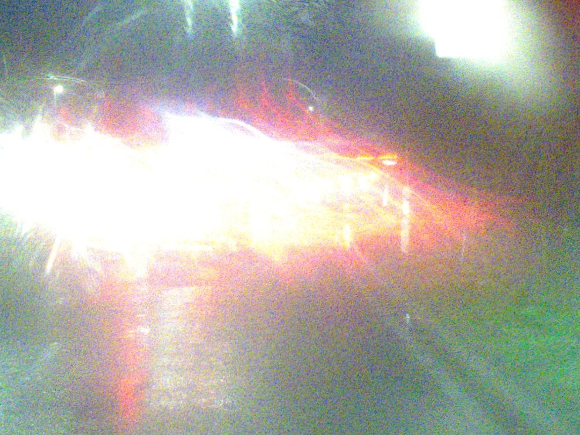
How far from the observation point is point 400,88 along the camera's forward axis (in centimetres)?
2527

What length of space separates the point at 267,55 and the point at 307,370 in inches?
2228

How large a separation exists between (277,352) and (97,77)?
54.9m

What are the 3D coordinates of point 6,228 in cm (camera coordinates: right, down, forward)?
(-558, 23, 3938)

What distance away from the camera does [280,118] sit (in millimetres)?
71342

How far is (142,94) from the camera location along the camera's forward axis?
71.1 m

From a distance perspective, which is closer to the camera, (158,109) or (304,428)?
(304,428)

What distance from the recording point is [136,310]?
31281 millimetres

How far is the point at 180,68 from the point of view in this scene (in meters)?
71.2

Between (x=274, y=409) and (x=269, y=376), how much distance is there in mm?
2140

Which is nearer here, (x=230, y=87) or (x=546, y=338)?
(x=546, y=338)

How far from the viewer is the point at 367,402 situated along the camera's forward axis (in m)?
13.0

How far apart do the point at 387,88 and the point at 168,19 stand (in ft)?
152

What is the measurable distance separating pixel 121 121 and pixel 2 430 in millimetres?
59971

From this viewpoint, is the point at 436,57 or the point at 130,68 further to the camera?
the point at 130,68

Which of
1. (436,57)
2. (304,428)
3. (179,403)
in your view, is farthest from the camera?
(436,57)

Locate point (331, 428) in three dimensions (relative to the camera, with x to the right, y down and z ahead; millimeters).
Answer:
(240, 1221, 11701)

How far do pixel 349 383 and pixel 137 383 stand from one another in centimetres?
164

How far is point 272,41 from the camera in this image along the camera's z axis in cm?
7113

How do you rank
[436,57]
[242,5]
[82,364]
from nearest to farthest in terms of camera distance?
1. [82,364]
2. [436,57]
3. [242,5]

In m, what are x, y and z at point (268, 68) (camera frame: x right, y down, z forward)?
(-0.77, -5.24, 71.22)

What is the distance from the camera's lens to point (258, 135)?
234 feet

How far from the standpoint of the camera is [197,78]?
2802 inches
